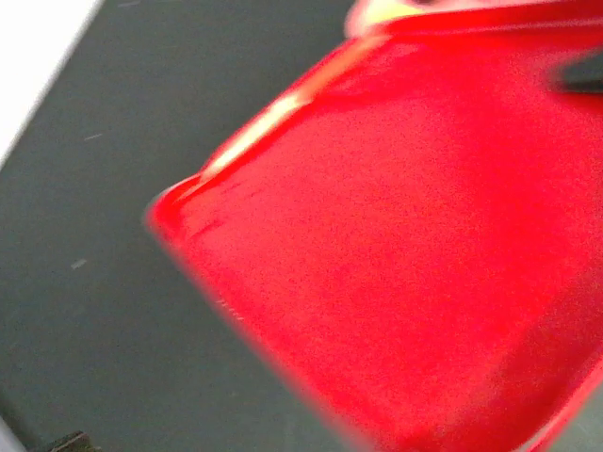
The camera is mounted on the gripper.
> Estimate the camera's range to the spot at column 286, row 397. I need it in centimetres. Digits only.
38.0
> Estimate the camera's range to the spot at column 213, row 141. I need it in centimetres. Digits only.
43.6
> Which one is farther, camera-wise: the spot at column 216, row 397 or the spot at column 51, row 177?
spot at column 51, row 177
> Report the depth value at the spot at column 59, row 160. I need it in centimetres. Digits only.
48.8
> Distance of the spot at column 67, row 261 from the lens? I need it in centimetres. Digits only.
46.5
> Work out how far the spot at column 269, row 55 is from the camera's viewpoint. I need it in centimetres. Digits only.
43.4
